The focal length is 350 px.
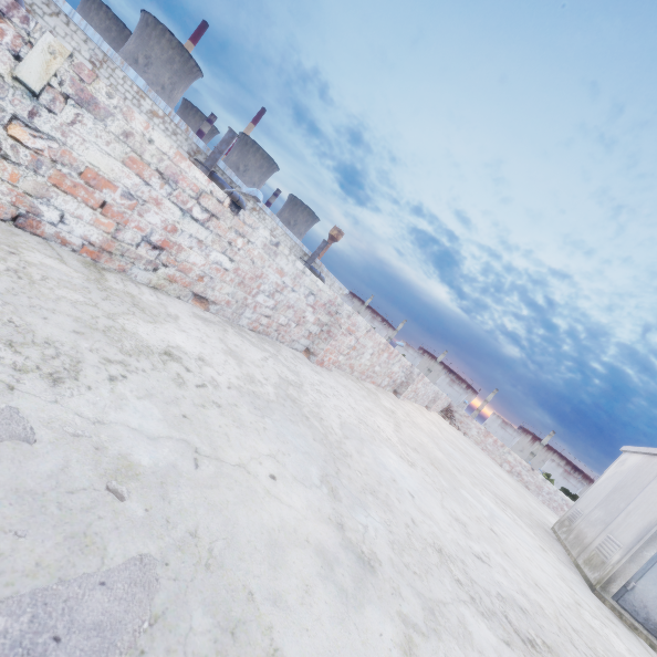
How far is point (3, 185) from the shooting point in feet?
5.14

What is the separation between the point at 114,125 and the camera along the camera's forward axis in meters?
1.72

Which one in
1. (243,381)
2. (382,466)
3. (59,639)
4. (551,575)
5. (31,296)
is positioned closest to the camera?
(59,639)

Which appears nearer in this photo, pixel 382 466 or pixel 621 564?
pixel 382 466

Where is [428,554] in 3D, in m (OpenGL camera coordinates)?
(0.53, -1.20, -1.87)

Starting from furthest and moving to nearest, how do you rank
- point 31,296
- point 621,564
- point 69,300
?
point 621,564, point 69,300, point 31,296

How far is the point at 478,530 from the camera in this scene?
10.1 feet

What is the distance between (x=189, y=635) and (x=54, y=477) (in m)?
0.44

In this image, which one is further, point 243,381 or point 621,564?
point 621,564

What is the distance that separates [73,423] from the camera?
0.94 meters

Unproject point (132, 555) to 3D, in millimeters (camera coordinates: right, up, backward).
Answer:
(-426, -492, -749)

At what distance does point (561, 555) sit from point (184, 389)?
640 cm

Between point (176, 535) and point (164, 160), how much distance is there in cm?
189

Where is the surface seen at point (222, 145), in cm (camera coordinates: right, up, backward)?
(-626, 1077, -2092)

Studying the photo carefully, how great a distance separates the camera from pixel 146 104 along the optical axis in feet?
59.8

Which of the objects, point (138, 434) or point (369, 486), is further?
point (369, 486)

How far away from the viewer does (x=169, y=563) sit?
795 mm

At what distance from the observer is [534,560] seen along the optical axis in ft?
12.1

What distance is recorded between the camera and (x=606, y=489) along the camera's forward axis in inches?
262

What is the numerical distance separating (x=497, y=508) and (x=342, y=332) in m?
3.26

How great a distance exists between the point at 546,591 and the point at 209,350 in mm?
3391

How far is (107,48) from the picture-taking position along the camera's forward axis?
51.9 ft

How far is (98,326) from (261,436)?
847 millimetres
